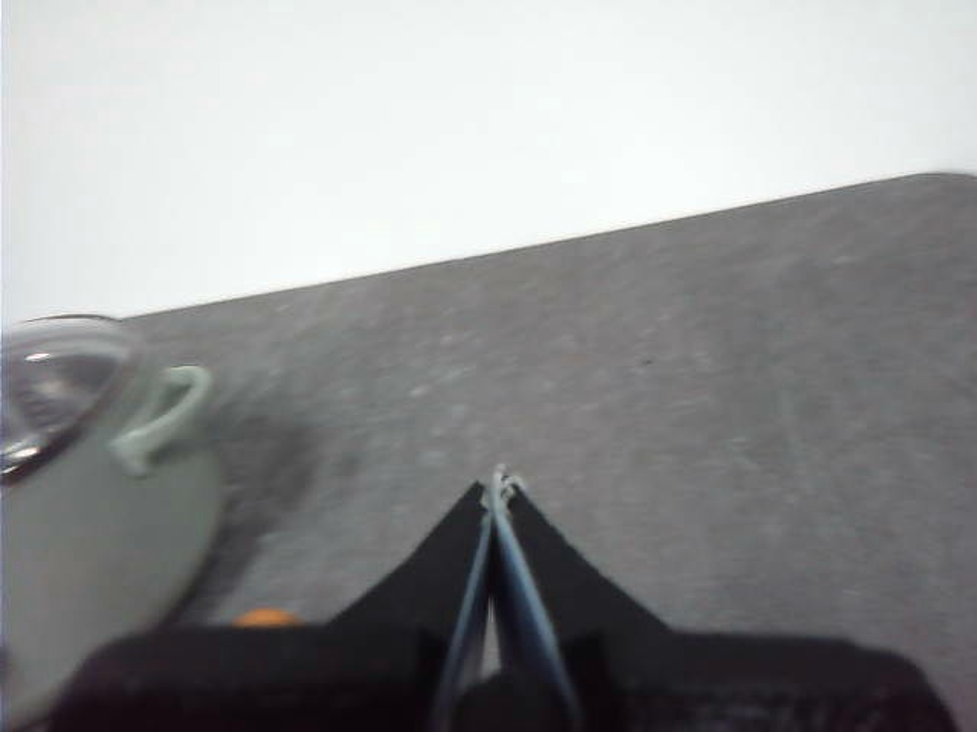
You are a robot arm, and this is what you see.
**gripper right or left of the pot at pixel (110,468)?**
right

**gripper close to the lid at pixel (66,365): should it move right or left to line up?**
left

**Quick check: if the gripper pushes 8 inches straight ahead, do the fingertips go beyond the lid at pixel (66,365)? Yes or no?**
No

